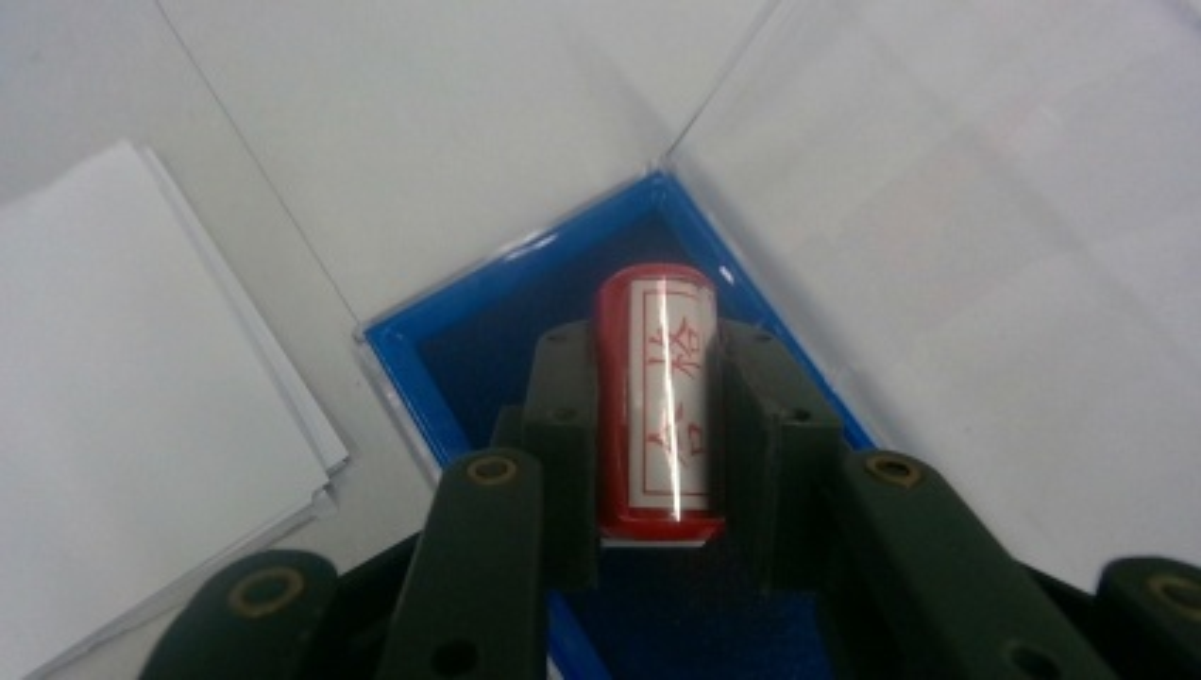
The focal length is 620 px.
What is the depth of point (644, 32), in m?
0.185
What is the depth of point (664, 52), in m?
0.184
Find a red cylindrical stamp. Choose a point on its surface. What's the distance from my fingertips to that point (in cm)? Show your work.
Where the fingertips would meet: at (648, 375), depth ≈ 11.2 cm
Red cylindrical stamp: at (655, 304), depth ≈ 9.5 cm
Forward = object depth - fingertip depth = 9.5 - 11.2 = -1.7 cm
Right of the fingertips ≈ 0.0 cm
Down from the fingertips ≈ -1.2 cm
Total distance = √(forward² + right² + down²) = √((-1.7)² + 0.0² + (-1.2)²) = 2.1 cm
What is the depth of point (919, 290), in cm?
16.6
